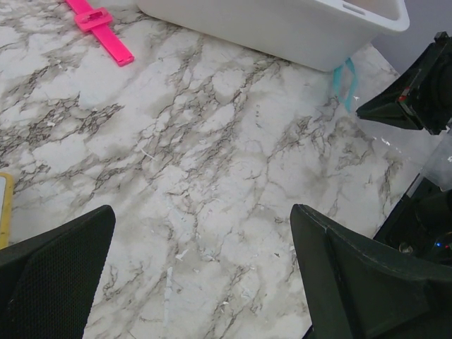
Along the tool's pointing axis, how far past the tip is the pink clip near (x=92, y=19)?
about 36.4 centimetres
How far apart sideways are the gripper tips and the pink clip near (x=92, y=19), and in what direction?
left by 16.6 centimetres
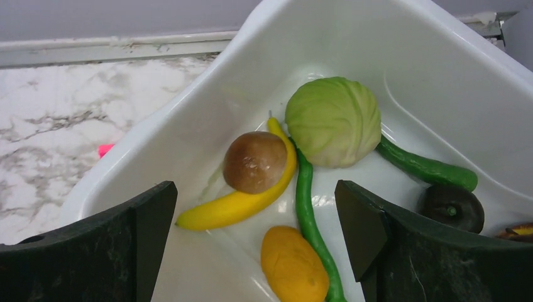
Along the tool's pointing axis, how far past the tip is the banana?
about 5.6 centimetres
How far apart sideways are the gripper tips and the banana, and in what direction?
left by 4.1 centimetres
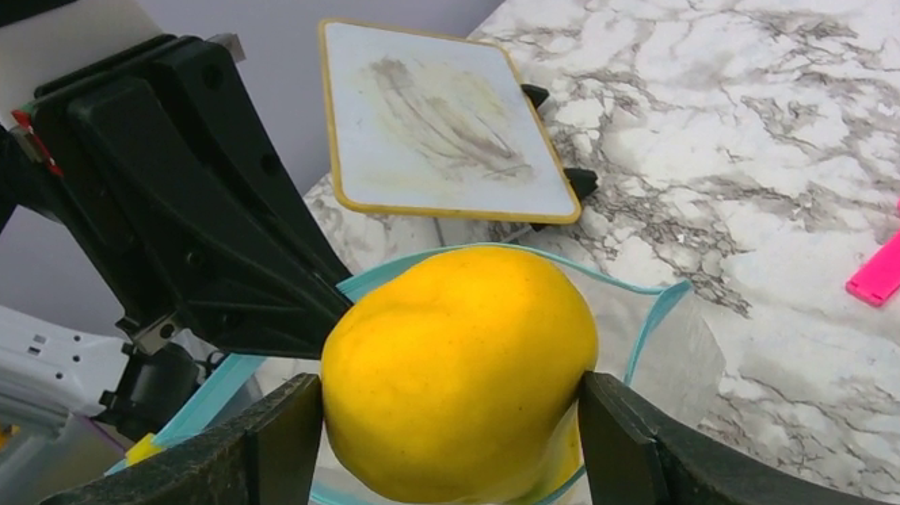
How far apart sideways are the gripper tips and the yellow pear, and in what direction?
right by 0.3 centimetres
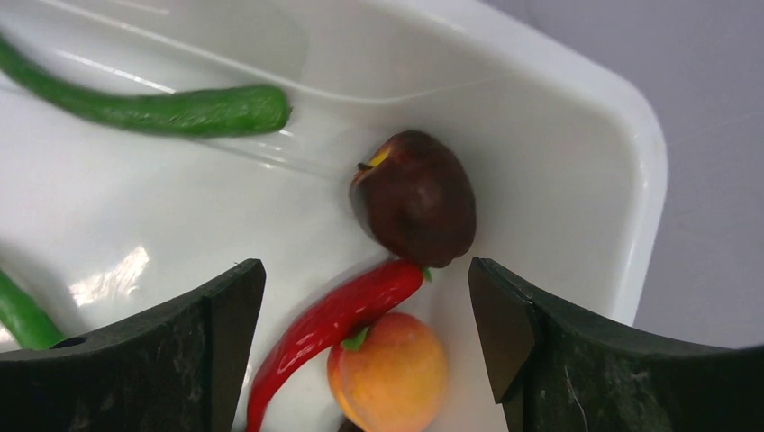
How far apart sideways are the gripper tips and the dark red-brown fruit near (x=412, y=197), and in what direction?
right by 2.2 centimetres
